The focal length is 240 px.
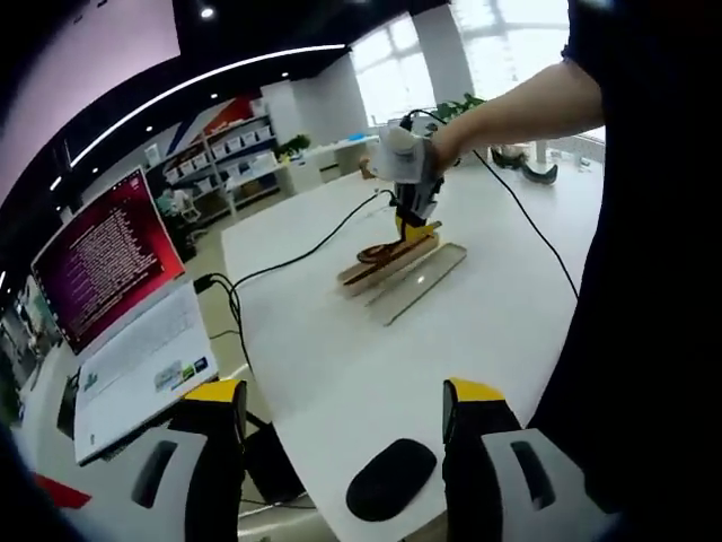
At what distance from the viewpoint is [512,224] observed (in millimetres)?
487

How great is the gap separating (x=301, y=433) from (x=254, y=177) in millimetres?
3168

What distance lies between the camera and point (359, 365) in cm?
30.8

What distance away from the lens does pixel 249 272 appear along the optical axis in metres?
0.593

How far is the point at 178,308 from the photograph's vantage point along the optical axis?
303 millimetres

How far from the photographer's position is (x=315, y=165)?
283.8 centimetres

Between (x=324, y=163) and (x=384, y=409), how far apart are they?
5292 millimetres

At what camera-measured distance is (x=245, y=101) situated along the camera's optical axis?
12.796 ft

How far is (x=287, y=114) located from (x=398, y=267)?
542.9 cm

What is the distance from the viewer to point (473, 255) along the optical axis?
1.418 ft

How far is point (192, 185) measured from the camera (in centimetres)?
410.7

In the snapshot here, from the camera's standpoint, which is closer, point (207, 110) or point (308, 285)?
point (308, 285)

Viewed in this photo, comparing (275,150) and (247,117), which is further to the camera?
(247,117)

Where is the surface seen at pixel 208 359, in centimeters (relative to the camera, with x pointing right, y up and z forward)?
(-15.9, -9.6, 21.9)

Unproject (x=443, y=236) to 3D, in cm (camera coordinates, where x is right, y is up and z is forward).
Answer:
(21.3, 8.2, 51.1)

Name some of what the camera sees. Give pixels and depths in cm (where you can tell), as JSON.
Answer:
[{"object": "lid", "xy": [424, 282], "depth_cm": 40.6}, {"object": "black cable", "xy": [306, 254]}, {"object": "spoon", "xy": [381, 248]}, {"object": "black mouse", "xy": [390, 479]}, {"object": "laptop", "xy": [113, 305]}, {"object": "white table", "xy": [339, 350], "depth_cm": 33.5}]

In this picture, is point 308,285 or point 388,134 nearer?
point 388,134

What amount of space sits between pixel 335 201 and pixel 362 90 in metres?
3.913
